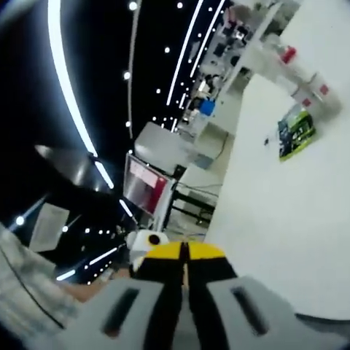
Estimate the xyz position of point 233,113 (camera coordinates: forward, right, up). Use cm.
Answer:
(257.2, 108.1, 117.0)

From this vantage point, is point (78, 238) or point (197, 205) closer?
point (197, 205)

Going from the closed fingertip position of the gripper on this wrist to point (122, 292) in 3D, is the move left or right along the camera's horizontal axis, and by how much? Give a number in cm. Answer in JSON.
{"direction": "left", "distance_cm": 4.4}

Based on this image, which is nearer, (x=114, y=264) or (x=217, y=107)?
(x=217, y=107)

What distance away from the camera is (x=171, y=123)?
555.1 cm

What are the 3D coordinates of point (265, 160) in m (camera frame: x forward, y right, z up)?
(0.345, 0.234, 0.037)

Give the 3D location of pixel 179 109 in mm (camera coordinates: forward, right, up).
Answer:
(5532, 128, 2555)

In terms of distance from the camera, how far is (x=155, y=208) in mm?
813

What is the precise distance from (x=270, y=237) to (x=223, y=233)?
7.65 inches

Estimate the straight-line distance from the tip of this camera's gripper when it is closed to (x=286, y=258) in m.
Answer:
0.16

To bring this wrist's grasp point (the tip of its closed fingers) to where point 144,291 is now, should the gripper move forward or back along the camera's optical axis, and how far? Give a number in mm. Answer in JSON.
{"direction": "back", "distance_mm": 75}

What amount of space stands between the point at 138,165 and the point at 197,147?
10.849 feet

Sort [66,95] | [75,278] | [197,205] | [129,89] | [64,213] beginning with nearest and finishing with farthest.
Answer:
[197,205]
[66,95]
[64,213]
[129,89]
[75,278]

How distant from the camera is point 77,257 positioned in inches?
144.95

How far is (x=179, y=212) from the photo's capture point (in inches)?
74.35

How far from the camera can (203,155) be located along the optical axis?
4347mm

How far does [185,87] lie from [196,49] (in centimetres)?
167.6

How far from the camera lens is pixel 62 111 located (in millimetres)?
1858

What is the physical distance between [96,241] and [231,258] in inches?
228.36

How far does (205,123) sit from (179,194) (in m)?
2.78

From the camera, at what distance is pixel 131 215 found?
5422 mm

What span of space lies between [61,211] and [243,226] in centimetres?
298.3

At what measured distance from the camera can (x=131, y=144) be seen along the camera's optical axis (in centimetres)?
515.2

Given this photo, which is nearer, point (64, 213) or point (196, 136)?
point (64, 213)

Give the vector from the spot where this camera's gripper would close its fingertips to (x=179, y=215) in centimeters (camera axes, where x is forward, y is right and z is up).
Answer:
(173.7, 2.6, -45.1)

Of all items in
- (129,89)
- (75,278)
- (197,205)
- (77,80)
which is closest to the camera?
(197,205)

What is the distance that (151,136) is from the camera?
16.369 ft
